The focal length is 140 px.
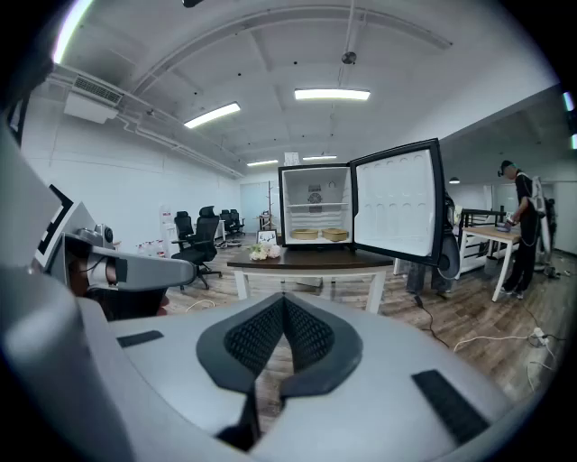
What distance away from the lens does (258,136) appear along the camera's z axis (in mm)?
4188

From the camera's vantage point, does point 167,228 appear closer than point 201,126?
Yes

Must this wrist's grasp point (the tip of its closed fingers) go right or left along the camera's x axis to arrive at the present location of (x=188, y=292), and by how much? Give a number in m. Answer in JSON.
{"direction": "left", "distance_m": 1.311}

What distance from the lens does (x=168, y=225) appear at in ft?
9.186

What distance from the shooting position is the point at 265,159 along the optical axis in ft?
17.909

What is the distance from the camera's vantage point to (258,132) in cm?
393.7

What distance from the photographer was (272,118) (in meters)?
3.316

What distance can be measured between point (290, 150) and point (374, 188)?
5.304 meters

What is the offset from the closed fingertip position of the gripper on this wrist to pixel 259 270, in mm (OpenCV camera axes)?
(-127, 156, 532)

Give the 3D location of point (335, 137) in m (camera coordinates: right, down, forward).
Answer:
(1.756, -3.202, 4.180)

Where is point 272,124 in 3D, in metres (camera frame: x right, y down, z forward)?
(-0.429, -3.174, 3.621)

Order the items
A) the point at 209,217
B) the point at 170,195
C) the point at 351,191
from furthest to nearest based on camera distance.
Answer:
1. the point at 170,195
2. the point at 209,217
3. the point at 351,191

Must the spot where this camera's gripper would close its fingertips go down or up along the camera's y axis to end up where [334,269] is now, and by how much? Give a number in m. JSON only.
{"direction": "down", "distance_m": 0.135}

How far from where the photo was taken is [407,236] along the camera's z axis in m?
0.431

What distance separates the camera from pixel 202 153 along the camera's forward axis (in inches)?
153.46

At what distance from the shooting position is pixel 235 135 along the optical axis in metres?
3.977

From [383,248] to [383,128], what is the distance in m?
4.725

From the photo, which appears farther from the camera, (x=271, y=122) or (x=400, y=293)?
(x=271, y=122)

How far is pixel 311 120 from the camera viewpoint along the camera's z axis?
3.394m

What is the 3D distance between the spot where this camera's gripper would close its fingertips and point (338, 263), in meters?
0.532

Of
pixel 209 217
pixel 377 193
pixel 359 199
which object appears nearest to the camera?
pixel 377 193

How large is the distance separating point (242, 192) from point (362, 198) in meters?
5.880

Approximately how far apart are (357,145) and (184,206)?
6.462 m

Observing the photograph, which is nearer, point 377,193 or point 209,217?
point 377,193

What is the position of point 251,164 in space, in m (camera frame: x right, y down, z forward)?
(-1.528, -2.772, 5.601)

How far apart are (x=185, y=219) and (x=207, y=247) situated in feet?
7.677

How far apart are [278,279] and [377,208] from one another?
1.740 meters
